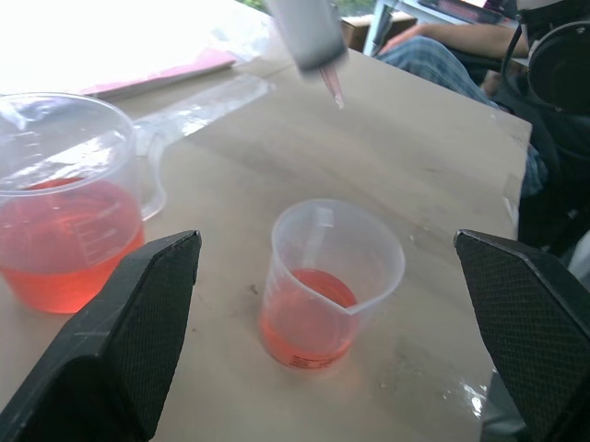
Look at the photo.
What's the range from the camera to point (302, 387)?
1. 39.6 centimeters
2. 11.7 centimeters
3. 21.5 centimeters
3

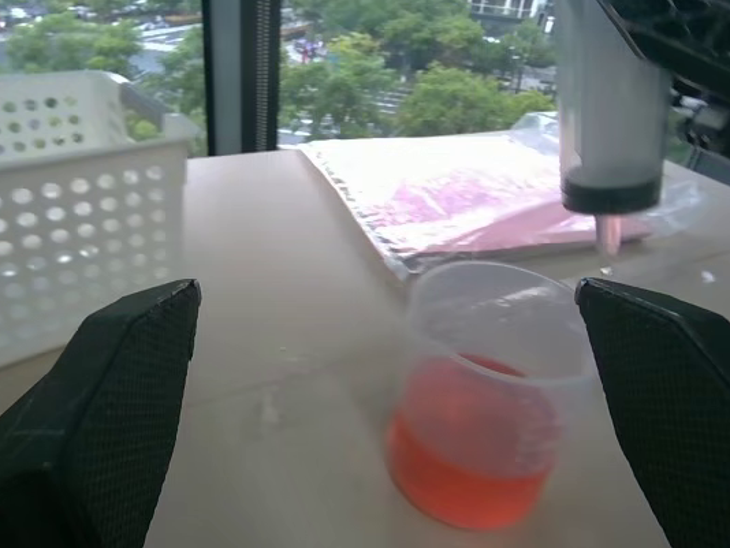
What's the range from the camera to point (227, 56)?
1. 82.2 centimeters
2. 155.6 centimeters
1

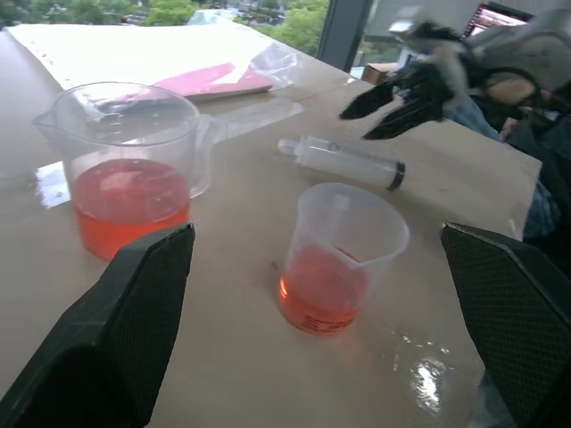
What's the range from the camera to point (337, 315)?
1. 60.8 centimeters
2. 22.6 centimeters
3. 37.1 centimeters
2

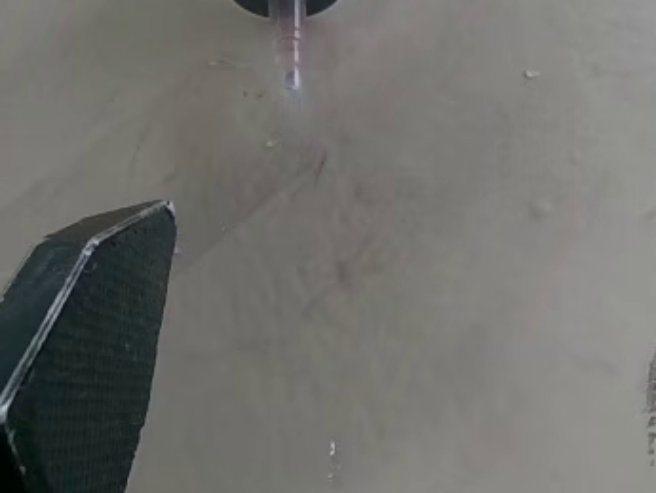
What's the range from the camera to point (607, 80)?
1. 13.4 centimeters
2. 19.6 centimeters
2

